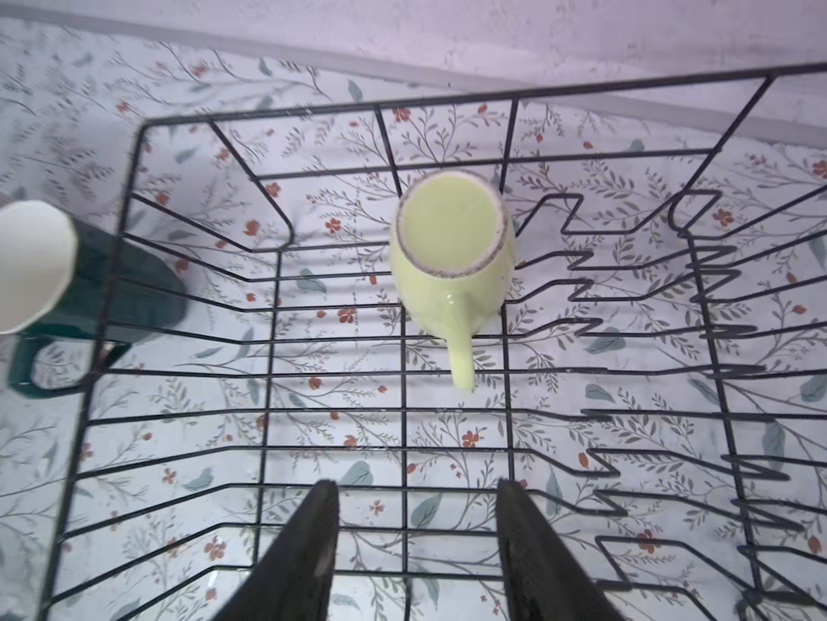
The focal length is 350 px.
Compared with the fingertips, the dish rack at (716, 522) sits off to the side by eight inches right.
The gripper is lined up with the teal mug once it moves ten inches left and zero inches up.
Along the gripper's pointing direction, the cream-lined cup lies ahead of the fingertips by four inches.
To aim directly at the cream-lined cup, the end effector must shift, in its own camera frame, up.
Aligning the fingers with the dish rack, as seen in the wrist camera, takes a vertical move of six inches down.
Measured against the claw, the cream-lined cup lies right.
